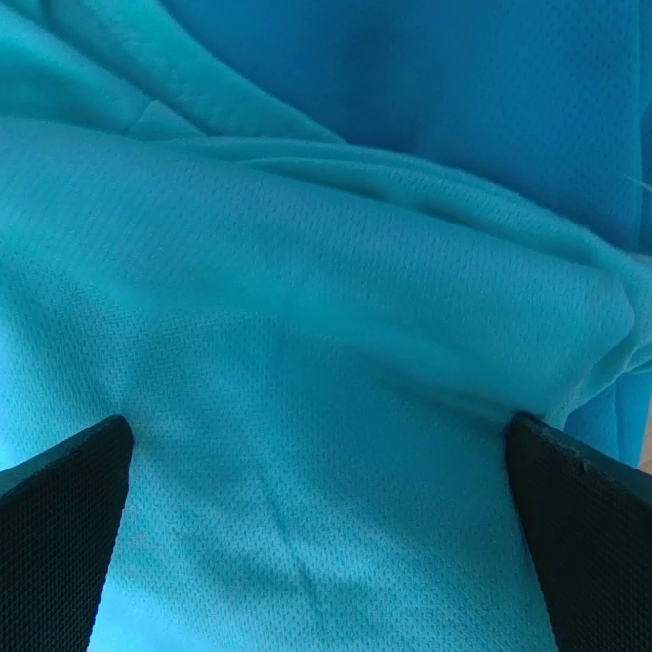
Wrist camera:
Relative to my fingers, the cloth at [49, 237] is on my left.
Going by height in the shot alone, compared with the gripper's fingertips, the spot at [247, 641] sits lower.
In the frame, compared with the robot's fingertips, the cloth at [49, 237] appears higher.
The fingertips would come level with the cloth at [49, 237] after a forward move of 0.02 m.
